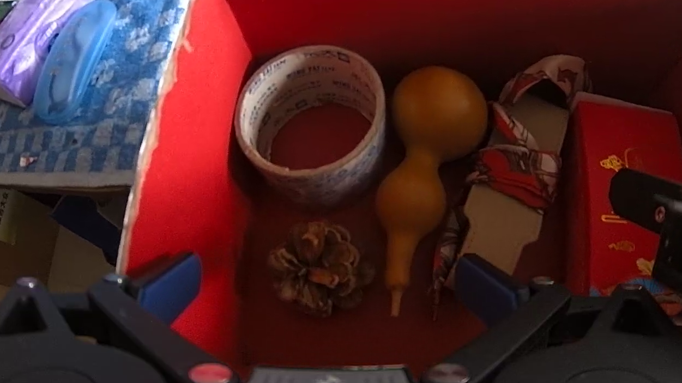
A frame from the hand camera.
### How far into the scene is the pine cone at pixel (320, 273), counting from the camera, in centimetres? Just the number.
19.3

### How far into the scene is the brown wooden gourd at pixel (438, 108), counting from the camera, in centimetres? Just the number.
21.4

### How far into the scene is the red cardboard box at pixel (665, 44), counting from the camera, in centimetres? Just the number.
18.3

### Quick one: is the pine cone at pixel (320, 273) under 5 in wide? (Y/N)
Y

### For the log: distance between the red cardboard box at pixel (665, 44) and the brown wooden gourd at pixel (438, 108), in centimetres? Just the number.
16.0

